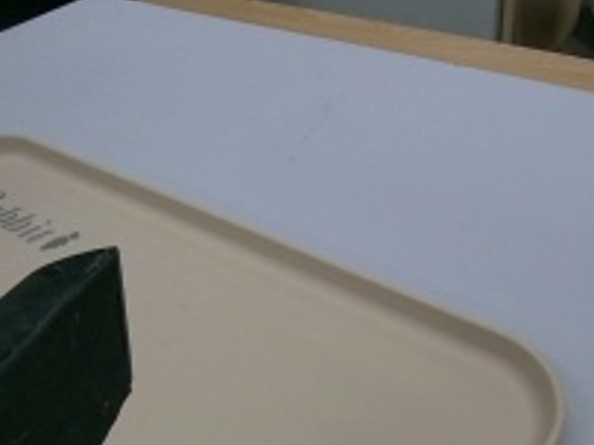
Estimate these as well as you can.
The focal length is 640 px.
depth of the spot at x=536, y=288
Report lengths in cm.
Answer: 27 cm
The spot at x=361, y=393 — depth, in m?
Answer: 0.23 m
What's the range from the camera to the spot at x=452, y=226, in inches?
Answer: 12 in
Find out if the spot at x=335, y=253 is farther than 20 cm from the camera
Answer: yes
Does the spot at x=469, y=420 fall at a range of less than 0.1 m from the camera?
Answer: no
